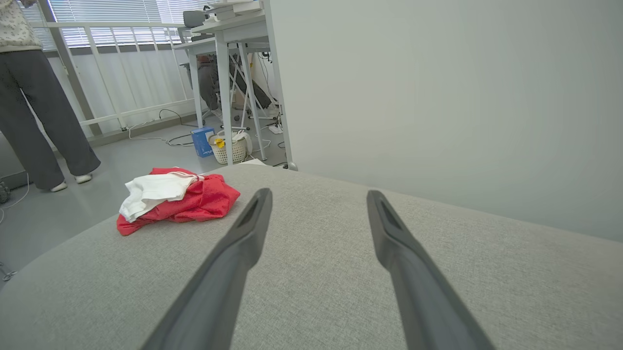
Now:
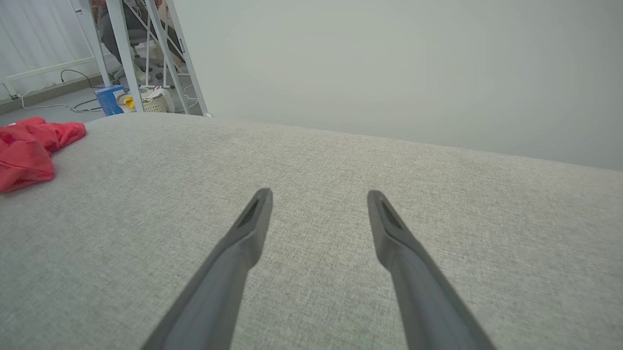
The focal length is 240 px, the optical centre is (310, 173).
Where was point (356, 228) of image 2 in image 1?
[469, 294]
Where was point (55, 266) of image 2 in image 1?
[255, 293]
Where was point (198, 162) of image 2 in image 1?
[326, 221]
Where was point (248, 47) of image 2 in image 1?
[338, 115]
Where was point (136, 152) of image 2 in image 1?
[274, 207]
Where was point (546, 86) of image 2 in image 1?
out of view
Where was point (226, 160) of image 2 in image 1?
[348, 222]
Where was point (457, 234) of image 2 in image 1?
[550, 307]
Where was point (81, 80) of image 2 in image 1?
[174, 119]
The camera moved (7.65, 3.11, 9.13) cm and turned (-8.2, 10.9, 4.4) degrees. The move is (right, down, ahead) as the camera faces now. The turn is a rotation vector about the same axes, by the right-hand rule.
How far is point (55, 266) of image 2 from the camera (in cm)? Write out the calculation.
Same point in image 1: (255, 293)
Lens distortion: too large to triangulate
Depth by eye ≈ 15.1 cm
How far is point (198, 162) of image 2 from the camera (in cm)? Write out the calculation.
Same point in image 1: (326, 221)
Lens distortion: small
Without the rotation = (326, 221) rotated by (8.2, -10.9, -4.4) degrees = (283, 187)
Shift in x = 283 - 198 = 85 px
Pixels from centre = 283 - 310 = -27 px
Depth = (focal length · move right - pixels from centre · move ahead) / shift = (240 · 7.65 - (-27) · 9.13) / 85 = (1836 - (-246.51)) / 85 = 2082.51 / 85 = 24.5 cm
